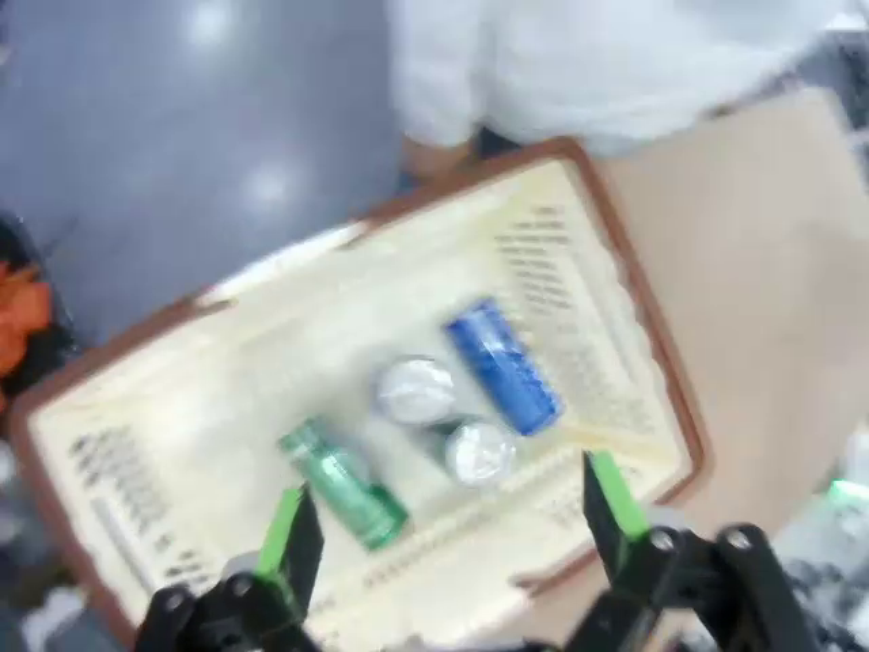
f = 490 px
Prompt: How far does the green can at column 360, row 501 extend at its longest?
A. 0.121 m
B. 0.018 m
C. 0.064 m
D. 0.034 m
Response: A

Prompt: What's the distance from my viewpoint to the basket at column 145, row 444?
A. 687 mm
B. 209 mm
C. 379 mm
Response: C

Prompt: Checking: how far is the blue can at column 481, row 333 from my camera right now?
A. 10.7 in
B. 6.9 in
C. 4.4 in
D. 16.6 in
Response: D

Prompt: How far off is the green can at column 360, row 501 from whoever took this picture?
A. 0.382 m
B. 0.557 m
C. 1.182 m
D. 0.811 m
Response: A

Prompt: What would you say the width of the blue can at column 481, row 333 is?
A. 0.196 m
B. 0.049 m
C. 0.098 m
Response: B

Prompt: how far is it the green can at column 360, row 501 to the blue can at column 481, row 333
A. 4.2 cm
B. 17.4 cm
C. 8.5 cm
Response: B

